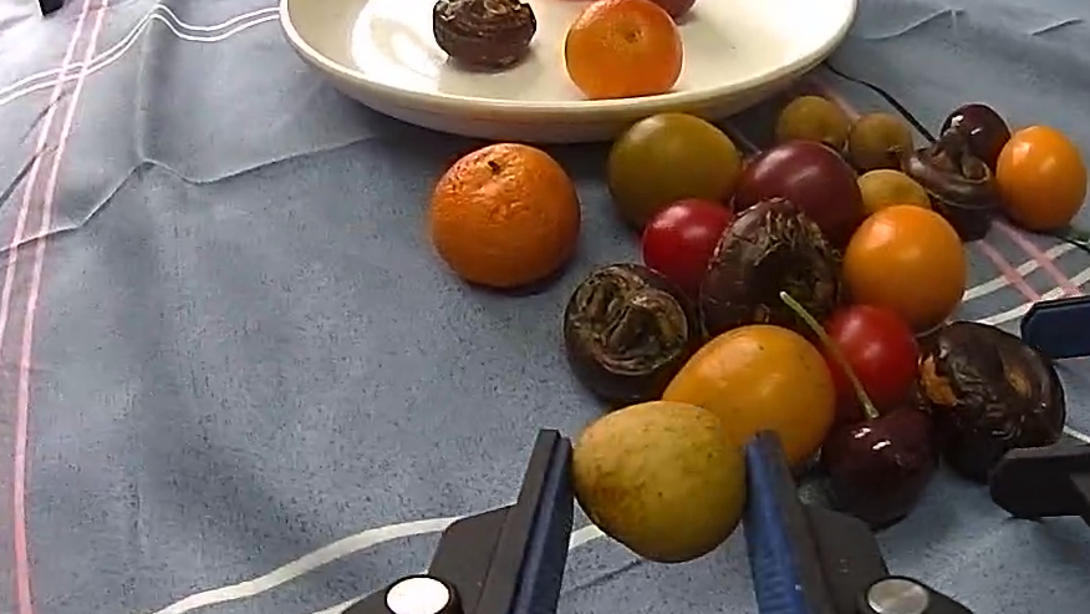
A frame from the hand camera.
the orange fruit located at (500, 209) - width (millimetres) ... 43
the white round ceramic plate located at (777, 1) z distance from camera (millimetres) ... 350
deeper object, the small yellow-green round fruit located at (660, 473) vs the big round orange located at (901, 260) ... big round orange
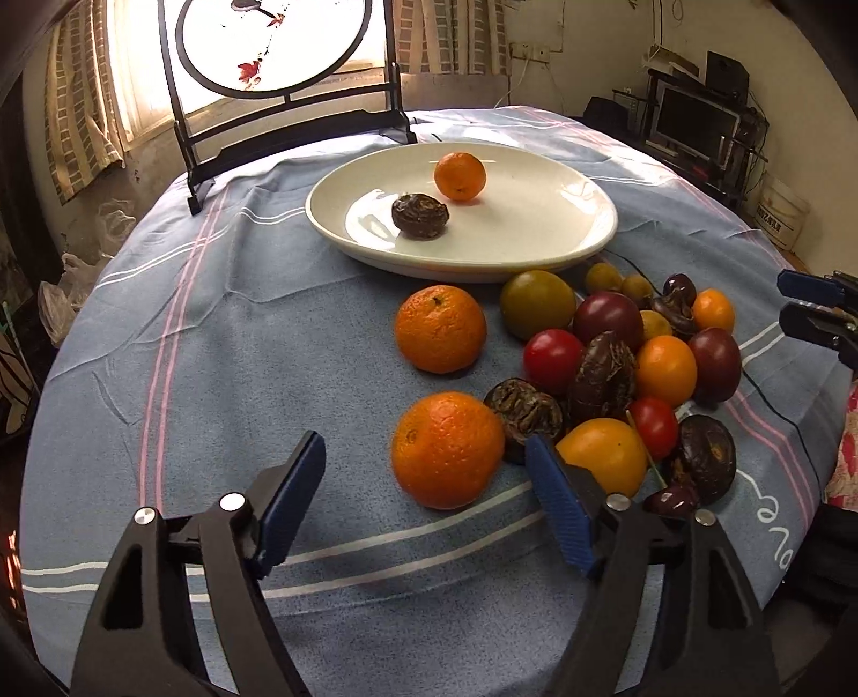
the white plate located at (537, 214) z distance from camera (millimetres) ... 261
deeper object, the orange fruit located at (448, 441) vs the big round orange located at (460, 175) ... big round orange
